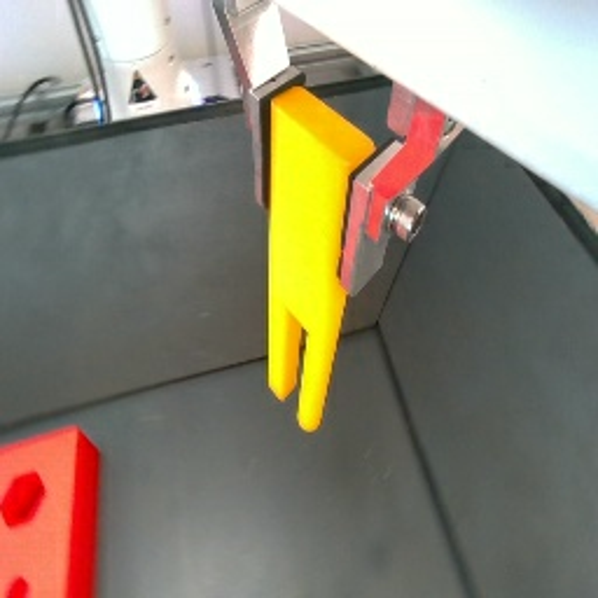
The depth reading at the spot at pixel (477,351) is 36.1 centimeters.
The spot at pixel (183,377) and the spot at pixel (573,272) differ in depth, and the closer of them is the spot at pixel (573,272).
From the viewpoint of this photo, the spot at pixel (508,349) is 34.2 centimeters away.
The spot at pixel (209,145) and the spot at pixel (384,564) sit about 35.9 centimeters from each other.
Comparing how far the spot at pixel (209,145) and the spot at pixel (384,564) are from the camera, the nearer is the spot at pixel (384,564).
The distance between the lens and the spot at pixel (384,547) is 34.5 centimeters.
